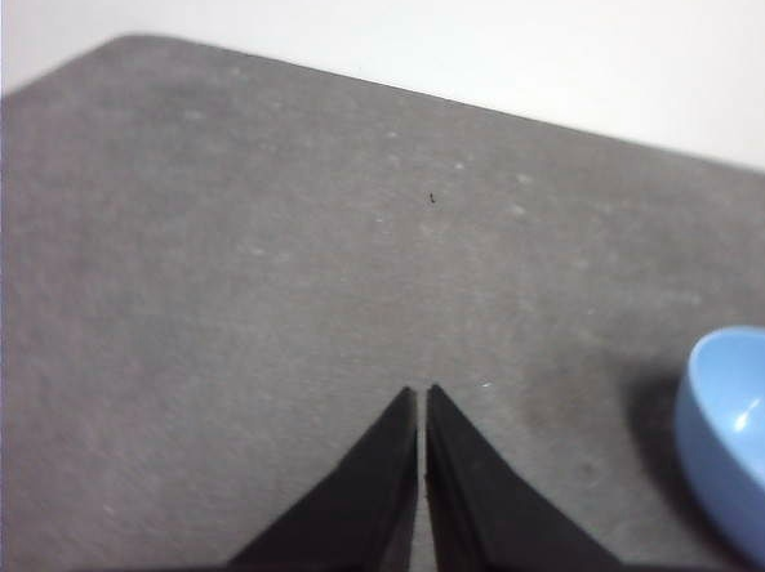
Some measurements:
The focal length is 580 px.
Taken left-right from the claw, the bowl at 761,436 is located 17.5 centimetres right.
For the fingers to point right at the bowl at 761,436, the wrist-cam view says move down.
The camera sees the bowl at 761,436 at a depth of 30.5 centimetres.
